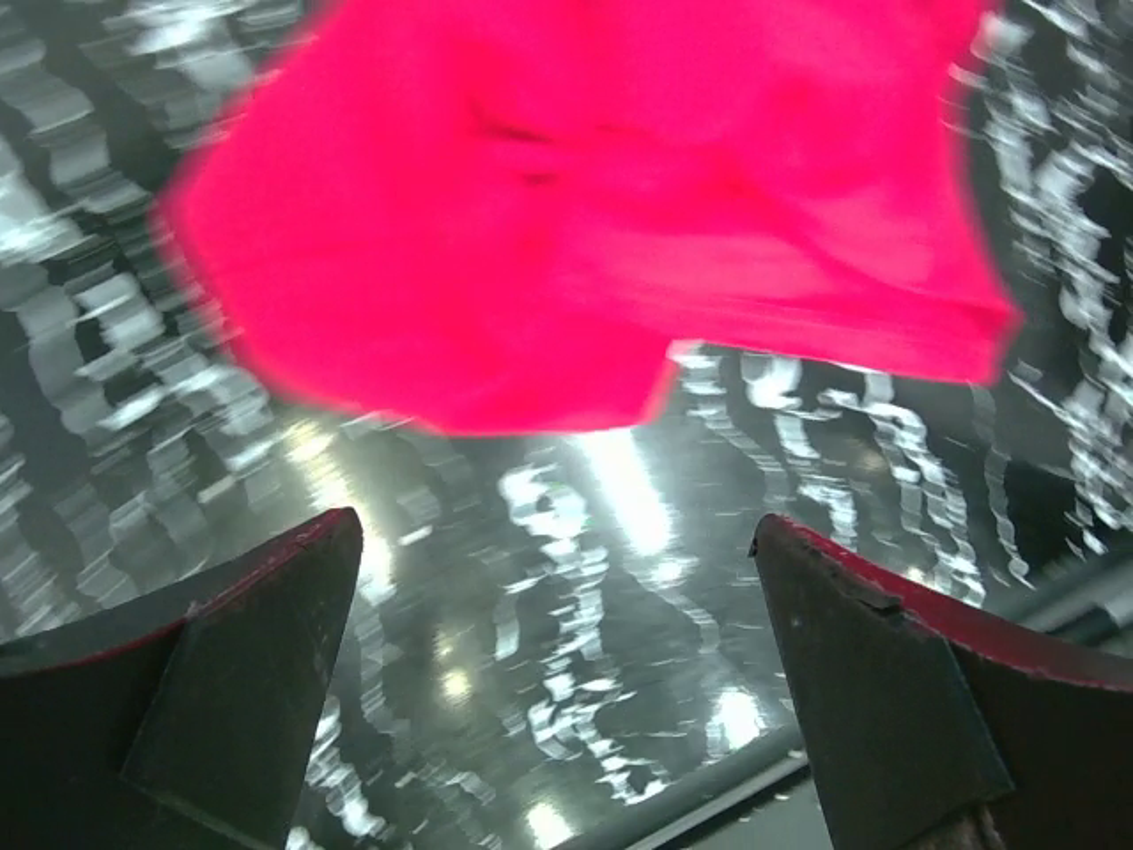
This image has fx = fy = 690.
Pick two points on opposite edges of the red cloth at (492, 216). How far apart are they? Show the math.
Real size ≈ 37.6 cm
Opposite edges: (161, 216), (974, 216)
Size in pixels = 974 - 161 = 813 px
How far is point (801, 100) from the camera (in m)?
0.278
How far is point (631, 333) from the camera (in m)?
0.314
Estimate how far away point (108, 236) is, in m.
0.281
